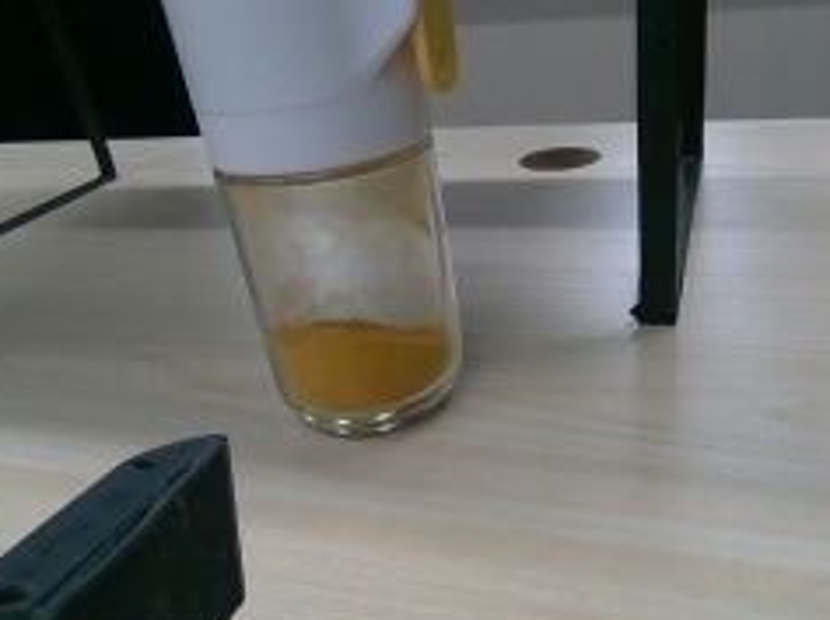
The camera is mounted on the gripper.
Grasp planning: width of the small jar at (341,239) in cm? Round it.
~6 centimeters
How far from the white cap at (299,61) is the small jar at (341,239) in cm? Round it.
~5 centimeters
